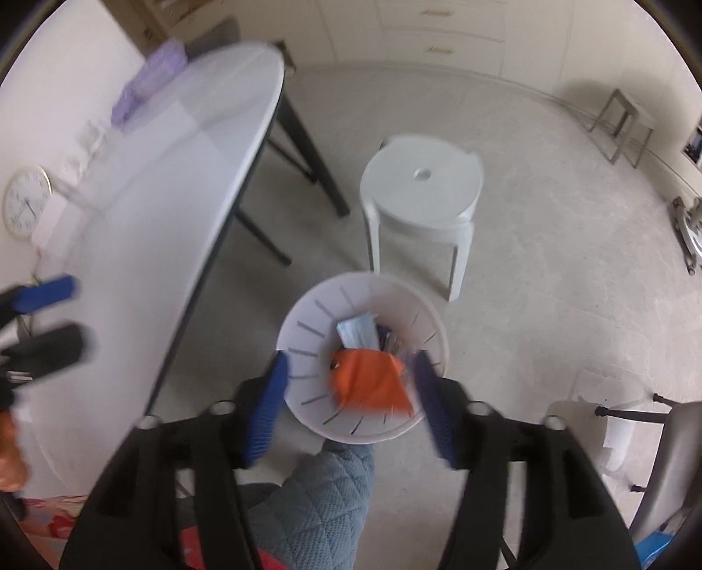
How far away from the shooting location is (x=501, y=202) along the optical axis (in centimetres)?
94.9

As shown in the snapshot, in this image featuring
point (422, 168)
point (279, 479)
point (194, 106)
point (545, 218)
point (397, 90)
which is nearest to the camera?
point (194, 106)

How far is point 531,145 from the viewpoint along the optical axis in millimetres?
1012

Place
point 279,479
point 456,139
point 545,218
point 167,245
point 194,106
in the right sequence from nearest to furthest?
point 167,245
point 194,106
point 279,479
point 545,218
point 456,139

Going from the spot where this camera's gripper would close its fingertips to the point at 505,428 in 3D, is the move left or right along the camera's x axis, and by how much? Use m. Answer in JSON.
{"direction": "right", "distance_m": 0.047}

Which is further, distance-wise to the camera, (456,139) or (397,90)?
(397,90)

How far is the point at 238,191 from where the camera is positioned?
22.8cm

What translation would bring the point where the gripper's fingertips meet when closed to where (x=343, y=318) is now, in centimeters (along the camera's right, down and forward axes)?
(-1.3, 1.8, 38.7)

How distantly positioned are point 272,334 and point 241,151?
817mm

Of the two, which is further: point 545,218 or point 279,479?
point 545,218

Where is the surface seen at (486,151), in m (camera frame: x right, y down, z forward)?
(0.648, -0.659, 1.050)

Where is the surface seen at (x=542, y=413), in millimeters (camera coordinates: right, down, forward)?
(650, 421, 674)

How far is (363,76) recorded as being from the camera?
146.4 centimetres

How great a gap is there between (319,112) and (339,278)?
1.43 m

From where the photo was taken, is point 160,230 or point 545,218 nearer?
point 160,230

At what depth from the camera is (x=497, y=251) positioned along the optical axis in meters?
0.89

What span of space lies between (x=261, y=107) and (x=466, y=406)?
34.2 cm

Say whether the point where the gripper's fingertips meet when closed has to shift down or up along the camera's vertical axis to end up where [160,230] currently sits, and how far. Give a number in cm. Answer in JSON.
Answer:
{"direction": "up", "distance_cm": 9.7}

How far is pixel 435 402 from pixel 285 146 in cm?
142.4

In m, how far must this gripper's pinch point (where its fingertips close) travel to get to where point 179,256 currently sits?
0.18

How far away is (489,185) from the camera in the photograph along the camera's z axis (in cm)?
98.6

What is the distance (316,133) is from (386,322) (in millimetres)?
1211

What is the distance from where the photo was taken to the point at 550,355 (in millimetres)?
728

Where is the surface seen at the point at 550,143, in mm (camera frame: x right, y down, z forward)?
(1078, -784, 994)

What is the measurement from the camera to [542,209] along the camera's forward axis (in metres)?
0.90

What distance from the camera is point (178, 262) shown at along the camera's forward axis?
200 mm

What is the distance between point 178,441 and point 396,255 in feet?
3.11
